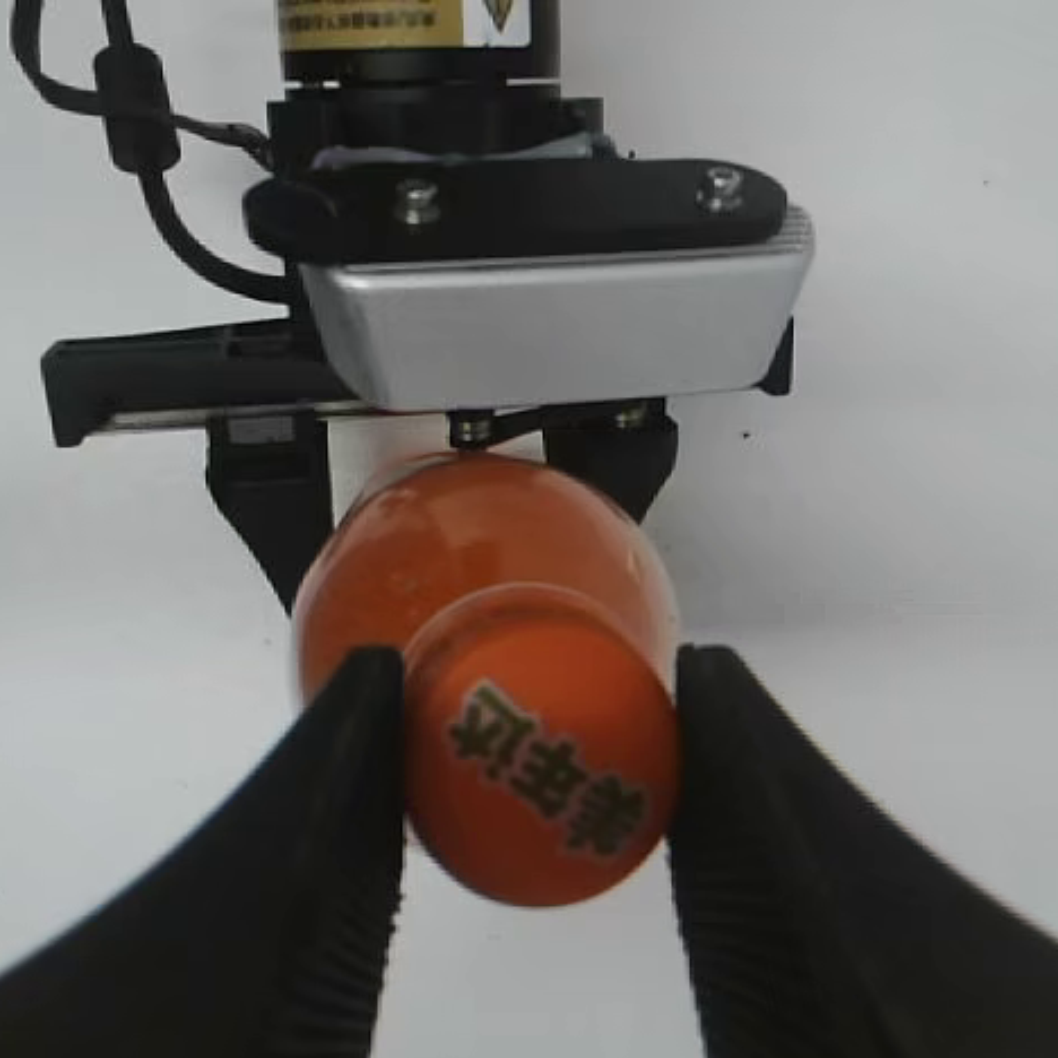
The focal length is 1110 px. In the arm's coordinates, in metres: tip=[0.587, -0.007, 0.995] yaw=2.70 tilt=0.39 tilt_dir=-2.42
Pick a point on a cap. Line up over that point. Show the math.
Cap: pixel (539, 776)
Going straight down, the gripper lands at: (543, 736)
Gap right in the picture ~ -0.002 m
Gap up in the picture ~ 0.000 m
Picture right, in the arm's axes = (cos(yaw), sin(yaw)) = (cos(2.70), sin(2.70)) = (-0.904, 0.427)
Picture up, in the arm's axes = (-sin(yaw), cos(yaw)) = (-0.427, -0.904)
Move = gap right * picture right + gap up * picture up = -0.002 * (-0.904, 0.427) + 0.000 * (-0.427, -0.904) = (0.002, -0.001) m
Goal = tip + move = (0.587, -0.007) + (0.002, -0.001) = (0.589, -0.008) m
Distance to move = sqrt(0.002**2 + (-0.001)**2) = 0.002 m
Already lined up (within 0.02 m)? 0.002 < 0.02, so yes
